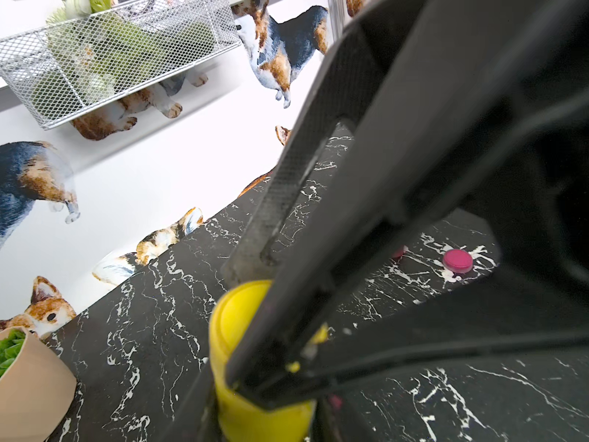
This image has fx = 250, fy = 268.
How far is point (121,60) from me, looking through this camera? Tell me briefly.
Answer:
Looking through the camera, point (121,60) is about 15.0 inches away.
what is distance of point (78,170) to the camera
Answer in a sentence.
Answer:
Relative to the camera, point (78,170) sits at a depth of 18.5 inches.
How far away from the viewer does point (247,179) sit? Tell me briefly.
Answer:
Judging by eye, point (247,179) is 29.7 inches from the camera.
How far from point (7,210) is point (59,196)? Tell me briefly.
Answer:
The distance of point (59,196) from point (7,210) is about 3.1 inches.
